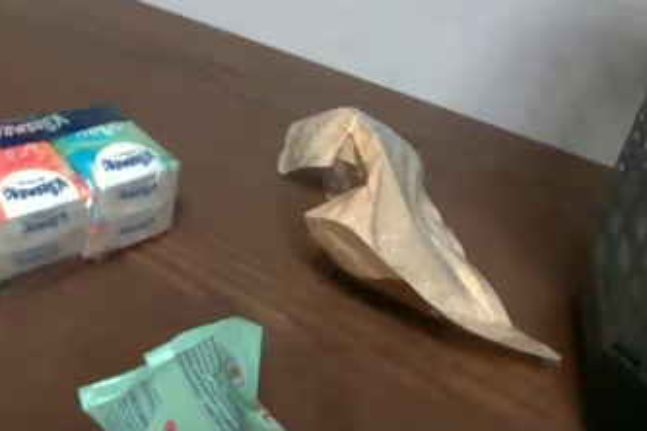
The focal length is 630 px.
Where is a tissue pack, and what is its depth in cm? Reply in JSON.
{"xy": [28, 193], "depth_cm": 29.4}
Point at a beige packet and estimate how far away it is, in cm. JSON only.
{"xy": [381, 232], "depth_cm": 34.3}
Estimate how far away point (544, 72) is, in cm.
57.8
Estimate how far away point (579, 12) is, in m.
0.546
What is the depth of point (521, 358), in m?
0.355
